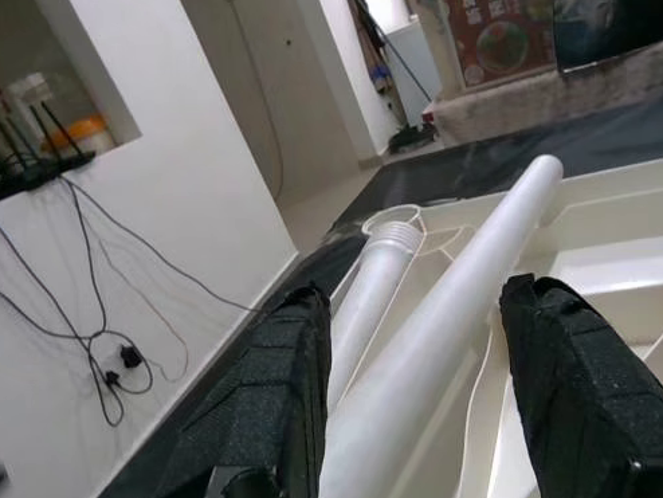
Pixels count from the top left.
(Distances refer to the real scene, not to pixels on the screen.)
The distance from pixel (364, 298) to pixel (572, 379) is 26.3 centimeters.
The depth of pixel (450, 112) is 97.1 centimeters.
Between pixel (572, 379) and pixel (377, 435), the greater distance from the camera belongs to pixel (377, 435).
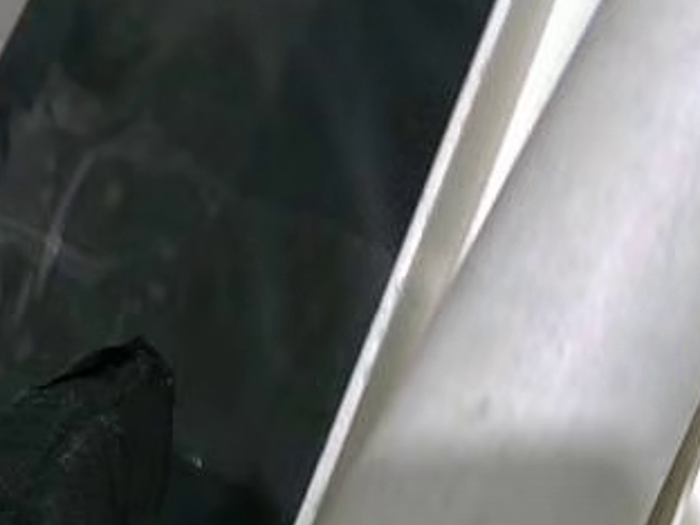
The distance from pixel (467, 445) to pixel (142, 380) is 4.3 centimeters.
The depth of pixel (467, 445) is 11.4 centimeters.
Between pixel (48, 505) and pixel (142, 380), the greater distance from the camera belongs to pixel (142, 380).
